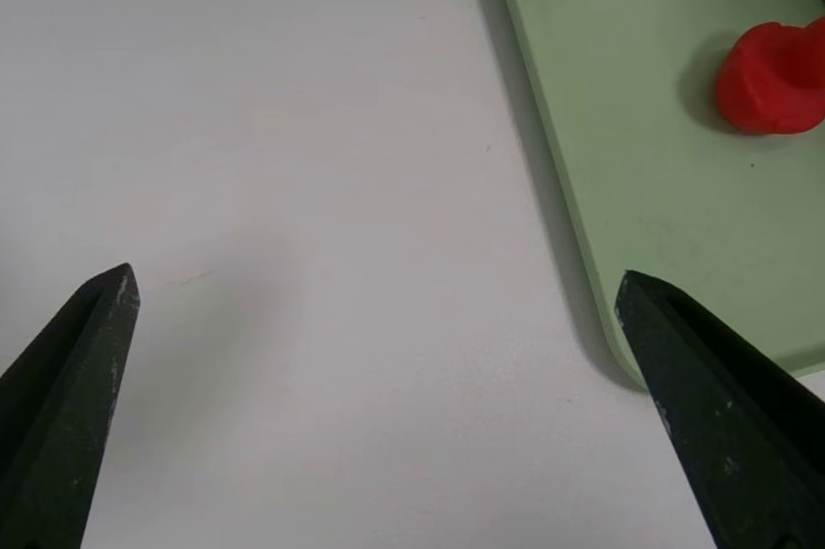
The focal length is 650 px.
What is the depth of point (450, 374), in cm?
24.9
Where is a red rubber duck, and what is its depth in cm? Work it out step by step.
Position in the image: (787, 68)
Edges: (791, 26), (806, 130)
Apparent size = sqrt((806 - 791)**2 + (130 - 26)**2) = 105 px
Real size ~ 4.0 cm
Depth = focal length * real size / apparent size = 650 * 4.0 / 105 = 24.8 cm
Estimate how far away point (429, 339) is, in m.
0.25
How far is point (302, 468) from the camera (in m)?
0.24
